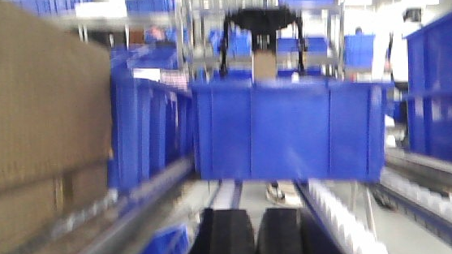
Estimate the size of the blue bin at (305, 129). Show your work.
Real span ≈ 32.3 cm
Edge pixels: (195, 128), (383, 130)
Apparent span = √((383 - 195)² + (130 - 128)²) = 188 px
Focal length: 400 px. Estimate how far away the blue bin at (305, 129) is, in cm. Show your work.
Depth = focal length · real span / apparent span = 400 · 32.3 / 188 = 68.7 cm
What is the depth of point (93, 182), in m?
0.51
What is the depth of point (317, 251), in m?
0.09
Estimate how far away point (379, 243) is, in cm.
39.2
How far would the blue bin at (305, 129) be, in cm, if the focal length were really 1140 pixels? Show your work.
Depth = focal length · real span / apparent span = 1140 · 32.3 / 188 = 195.9 cm
